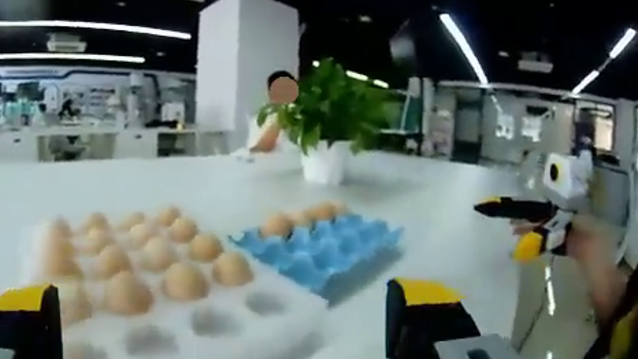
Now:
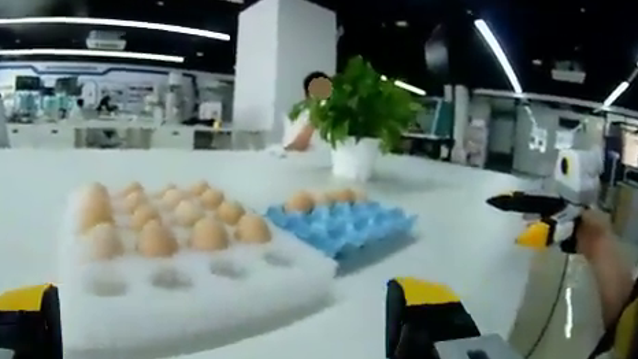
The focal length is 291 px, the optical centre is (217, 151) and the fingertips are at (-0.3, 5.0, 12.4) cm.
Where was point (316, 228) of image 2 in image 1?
[299, 256]
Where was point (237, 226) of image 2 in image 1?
[214, 264]
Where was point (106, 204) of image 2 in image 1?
[68, 245]
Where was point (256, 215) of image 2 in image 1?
[233, 247]
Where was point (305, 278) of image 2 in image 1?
[293, 322]
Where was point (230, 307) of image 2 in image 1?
out of view
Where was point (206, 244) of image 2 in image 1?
[182, 293]
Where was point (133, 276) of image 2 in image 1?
[106, 344]
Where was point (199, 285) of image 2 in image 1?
[180, 349]
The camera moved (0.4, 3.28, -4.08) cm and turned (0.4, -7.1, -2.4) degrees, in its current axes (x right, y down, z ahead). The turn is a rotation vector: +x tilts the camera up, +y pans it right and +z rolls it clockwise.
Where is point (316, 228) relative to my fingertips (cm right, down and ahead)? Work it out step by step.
In image 1: (299, 256)
Lens distortion: too large to triangulate
Estimated depth: about 32.7 cm
Right of the camera: about 12.0 cm
Down from the camera: about 9.2 cm
From the fingertips = (right, down, depth) - fingertips = (12.0, 9.2, 32.7) - (-0.3, 5.0, 12.4) = (12.3, 4.2, 20.3) cm
Between the fingers? no
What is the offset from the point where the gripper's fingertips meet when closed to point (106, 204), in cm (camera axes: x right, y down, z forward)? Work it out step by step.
In image 1: (68, 245)
Lens distortion: too large to triangulate
Estimated depth: about 32.1 cm
Right of the camera: about -13.1 cm
Down from the camera: about 6.3 cm
From the fingertips = (right, down, depth) - fingertips = (-13.1, 6.3, 32.1) - (-0.3, 5.0, 12.4) = (-12.8, 1.3, 19.7) cm
Between the fingers? no
